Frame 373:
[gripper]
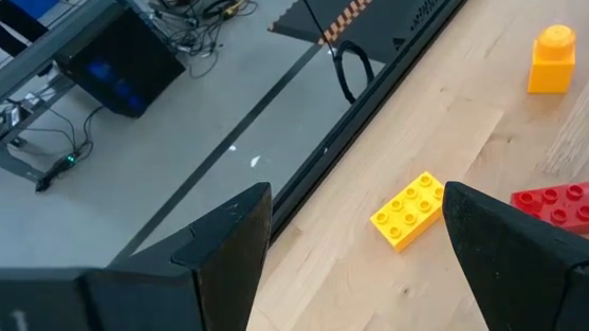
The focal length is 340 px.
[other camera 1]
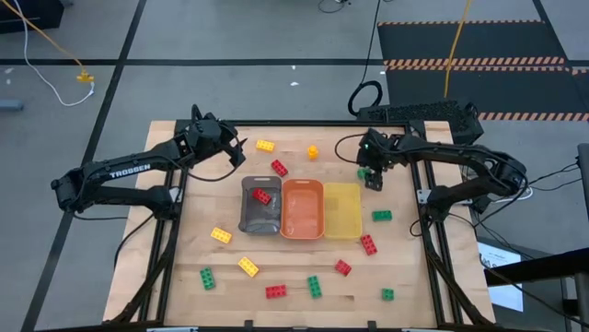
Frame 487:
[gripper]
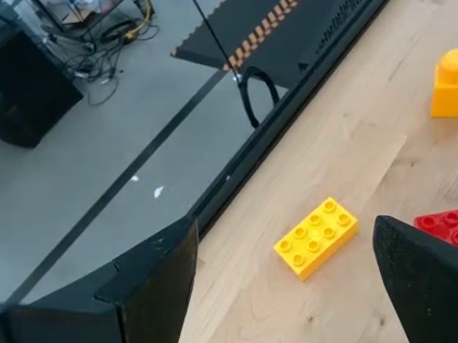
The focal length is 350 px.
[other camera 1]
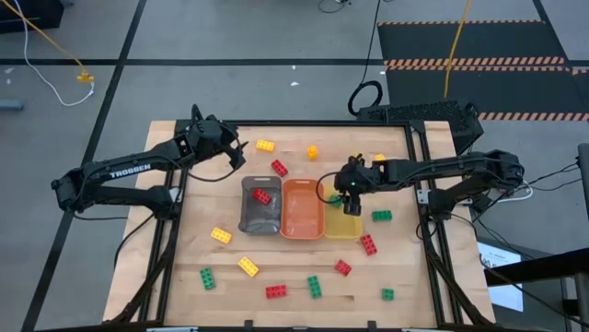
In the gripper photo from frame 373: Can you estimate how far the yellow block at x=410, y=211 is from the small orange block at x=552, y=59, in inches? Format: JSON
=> {"answer_in": 6.9}
